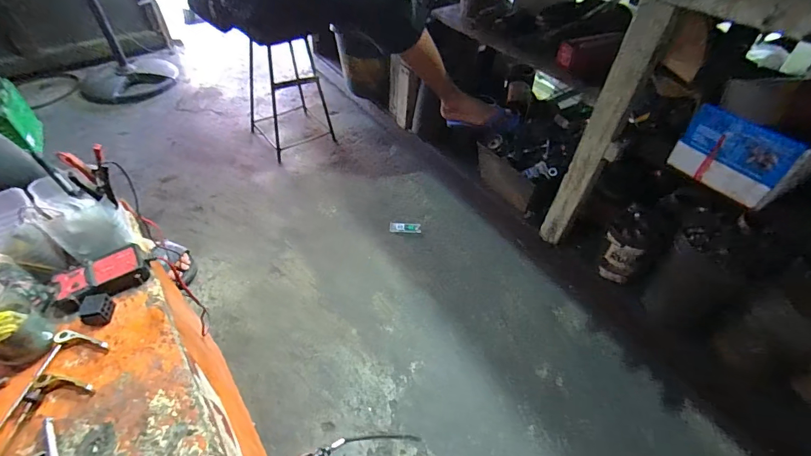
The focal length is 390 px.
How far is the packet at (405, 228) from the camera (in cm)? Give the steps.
Edges: (389, 227), (420, 228)
Physical size ≈ 10.7 cm
Size in pixels = √((420 − 389)² + (228 − 227)²) = 31 px
Distance = focal length × physical size / size in pixels = 390 × 10.7 / 31 = 134.6 cm
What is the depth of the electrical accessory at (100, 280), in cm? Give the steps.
Edges: (54, 298), (148, 259)
Physical size ≈ 14.1 cm
Size in pixels = √((148 − 54)² + (298 − 259)²) = 102 px
Distance = focal length × physical size / size in pixels = 390 × 14.1 / 102 = 53.9 cm
